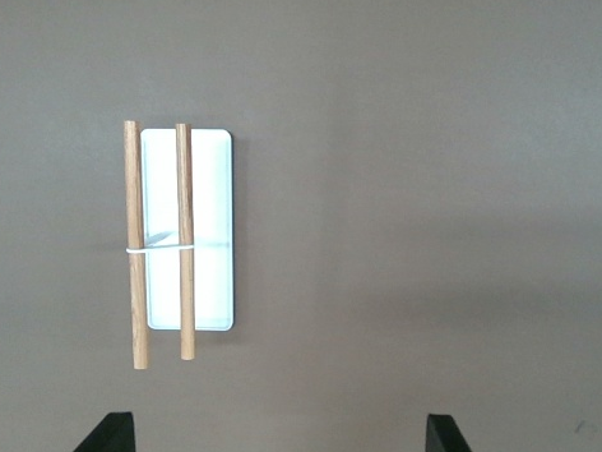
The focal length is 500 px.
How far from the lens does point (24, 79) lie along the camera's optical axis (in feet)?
1.930

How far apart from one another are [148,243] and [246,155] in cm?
15.1

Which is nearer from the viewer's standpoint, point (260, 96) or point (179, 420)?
point (260, 96)

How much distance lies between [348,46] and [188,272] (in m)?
0.311

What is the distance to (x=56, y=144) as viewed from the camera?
0.595 meters

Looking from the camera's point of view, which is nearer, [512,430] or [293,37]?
[293,37]

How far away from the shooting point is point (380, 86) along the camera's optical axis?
0.576 m

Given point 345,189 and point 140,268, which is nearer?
point 140,268

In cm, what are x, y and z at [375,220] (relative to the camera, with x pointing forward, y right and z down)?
(59.2, 8.9, -0.6)

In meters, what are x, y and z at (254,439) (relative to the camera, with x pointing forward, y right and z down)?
(0.624, -0.060, 0.277)

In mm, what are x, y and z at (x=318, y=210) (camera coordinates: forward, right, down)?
(593, 21, -18)

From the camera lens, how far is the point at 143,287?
48.0 cm

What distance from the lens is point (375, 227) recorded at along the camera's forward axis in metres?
0.593

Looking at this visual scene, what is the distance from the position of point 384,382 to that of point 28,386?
0.455m

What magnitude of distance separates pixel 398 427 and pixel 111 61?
56.4 cm

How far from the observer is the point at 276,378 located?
615mm

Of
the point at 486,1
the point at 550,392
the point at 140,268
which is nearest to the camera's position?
the point at 140,268

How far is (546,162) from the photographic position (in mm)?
579

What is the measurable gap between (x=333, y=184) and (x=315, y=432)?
316 millimetres

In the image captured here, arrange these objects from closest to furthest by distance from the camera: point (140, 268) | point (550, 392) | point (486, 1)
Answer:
point (140, 268)
point (486, 1)
point (550, 392)

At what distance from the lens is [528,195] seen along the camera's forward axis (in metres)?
0.583

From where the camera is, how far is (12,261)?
2.001ft

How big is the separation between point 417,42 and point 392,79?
4.9 cm
